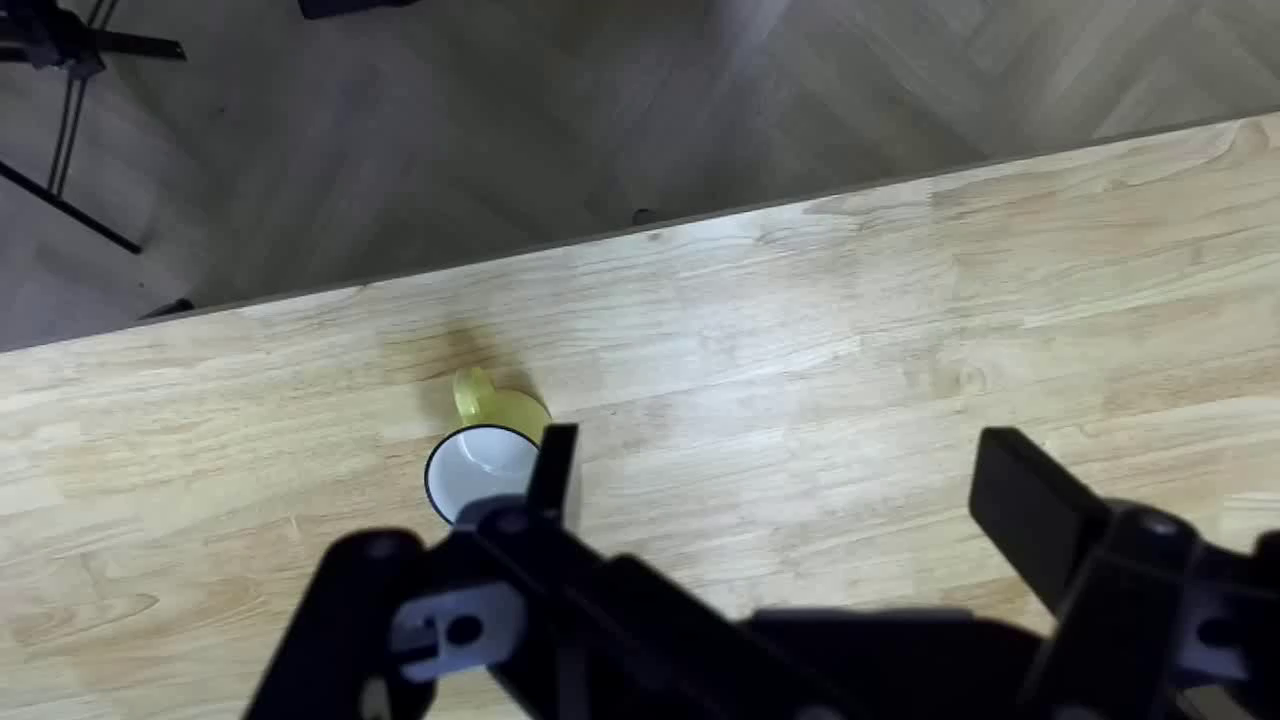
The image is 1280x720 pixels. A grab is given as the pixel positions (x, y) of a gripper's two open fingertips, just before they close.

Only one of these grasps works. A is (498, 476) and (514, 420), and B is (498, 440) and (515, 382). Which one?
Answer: B

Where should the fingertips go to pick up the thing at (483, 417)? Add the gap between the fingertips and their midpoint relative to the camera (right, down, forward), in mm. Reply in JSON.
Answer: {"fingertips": [[472, 436], [515, 385]], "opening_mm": 55, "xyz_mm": [-115, 36, 557]}

